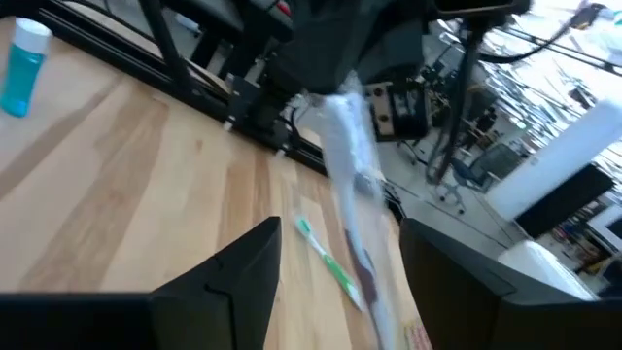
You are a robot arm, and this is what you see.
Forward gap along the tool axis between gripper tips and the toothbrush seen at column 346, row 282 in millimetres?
252mm
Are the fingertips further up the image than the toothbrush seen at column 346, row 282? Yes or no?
Yes
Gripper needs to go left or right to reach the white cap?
Left
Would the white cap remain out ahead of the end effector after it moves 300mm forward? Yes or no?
No
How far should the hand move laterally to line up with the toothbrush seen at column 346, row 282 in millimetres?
37mm to the right
